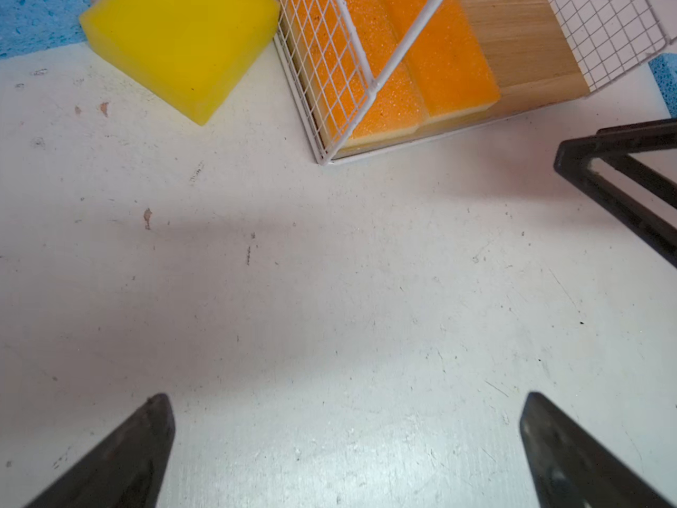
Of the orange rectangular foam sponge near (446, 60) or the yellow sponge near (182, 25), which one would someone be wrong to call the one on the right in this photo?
The yellow sponge
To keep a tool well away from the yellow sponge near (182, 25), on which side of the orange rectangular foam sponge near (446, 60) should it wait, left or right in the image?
Right
